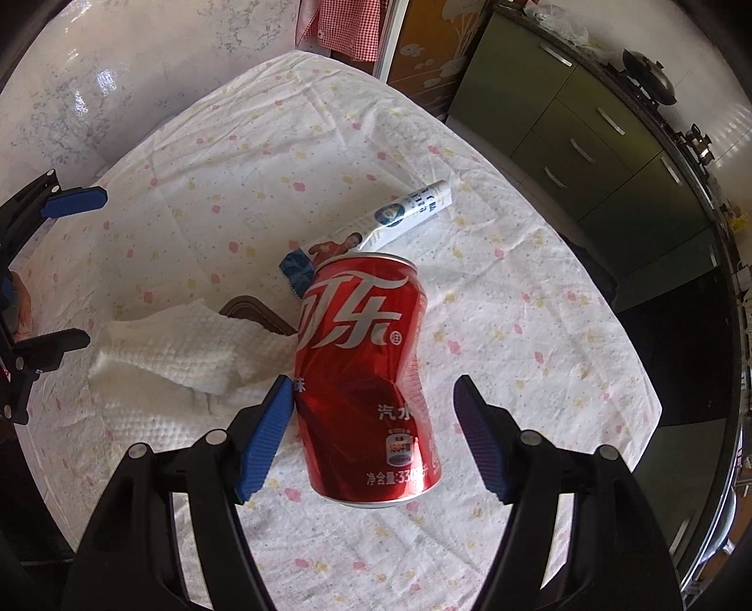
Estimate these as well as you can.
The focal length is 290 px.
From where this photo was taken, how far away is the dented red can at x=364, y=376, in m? 0.108 meters
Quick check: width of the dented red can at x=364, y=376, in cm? 5.1 centimeters
